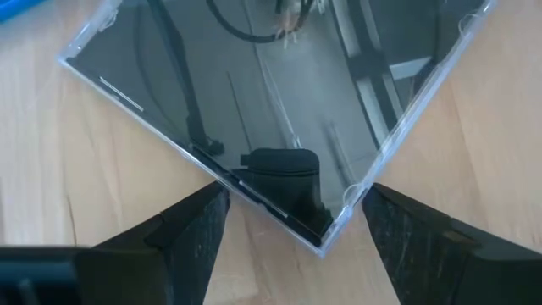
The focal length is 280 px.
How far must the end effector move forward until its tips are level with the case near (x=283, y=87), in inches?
0.5in.

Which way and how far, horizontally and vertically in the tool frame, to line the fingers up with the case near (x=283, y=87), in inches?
Left 0.2in and up 1.6in.

